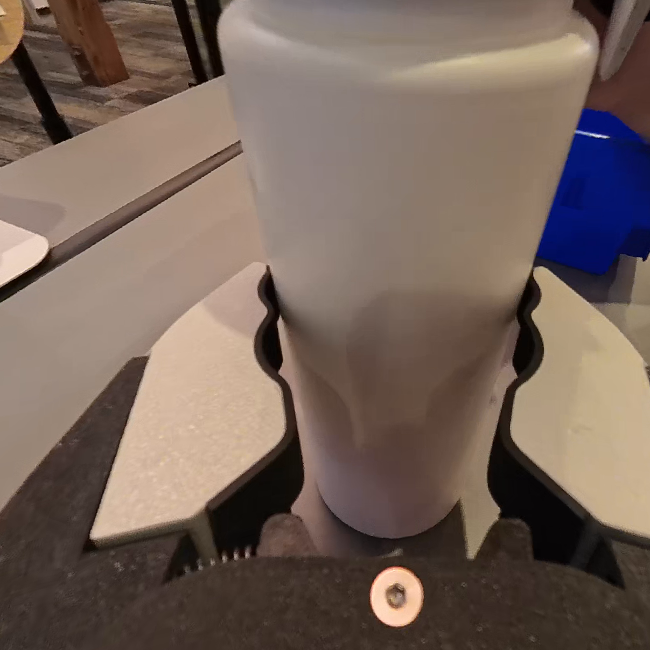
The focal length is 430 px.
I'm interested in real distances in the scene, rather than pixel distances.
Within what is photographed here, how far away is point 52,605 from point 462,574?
0.160ft

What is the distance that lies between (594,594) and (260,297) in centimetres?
8.8

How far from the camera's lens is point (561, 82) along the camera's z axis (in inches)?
2.31

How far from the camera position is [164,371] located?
93 mm

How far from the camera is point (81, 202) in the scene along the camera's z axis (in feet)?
1.318

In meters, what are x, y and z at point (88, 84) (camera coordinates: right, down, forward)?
(-1.355, -1.442, 2.758)

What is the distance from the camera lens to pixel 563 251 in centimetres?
27.8

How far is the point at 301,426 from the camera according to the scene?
22.4cm

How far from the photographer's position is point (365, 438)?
0.427 ft

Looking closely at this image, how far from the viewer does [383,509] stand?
16.2 cm

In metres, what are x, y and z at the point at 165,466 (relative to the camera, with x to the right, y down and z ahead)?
(-0.023, 0.021, 0.075)

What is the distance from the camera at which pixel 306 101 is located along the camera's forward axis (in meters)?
0.064

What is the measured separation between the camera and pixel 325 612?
0.051 metres

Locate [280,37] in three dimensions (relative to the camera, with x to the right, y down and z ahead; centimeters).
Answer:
(-0.6, -4.2, 6.2)
